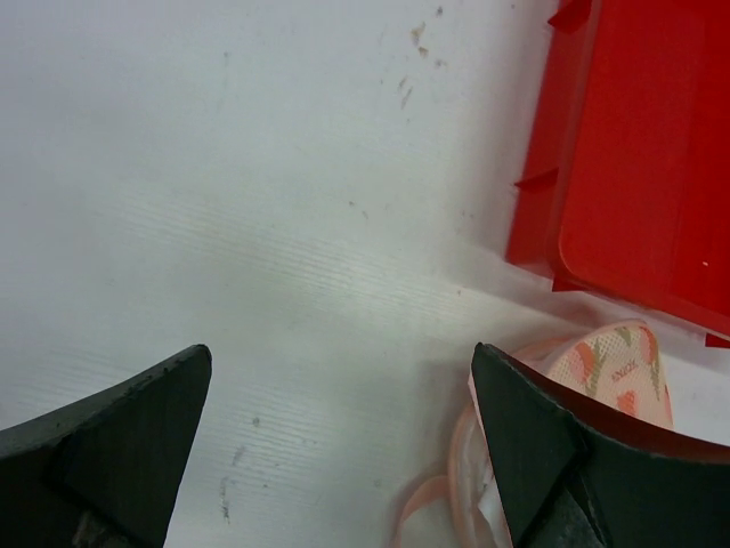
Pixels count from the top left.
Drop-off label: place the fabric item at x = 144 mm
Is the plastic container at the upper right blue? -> No, the container is red.
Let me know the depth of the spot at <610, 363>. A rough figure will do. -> 293 mm.
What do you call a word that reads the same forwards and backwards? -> A palindrome
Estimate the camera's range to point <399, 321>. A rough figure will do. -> 310 mm.
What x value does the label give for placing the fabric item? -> 144 mm
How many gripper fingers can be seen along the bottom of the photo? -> Two
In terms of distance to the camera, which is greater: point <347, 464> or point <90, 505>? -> Point <347, 464>.
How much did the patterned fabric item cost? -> The photo can't tell.
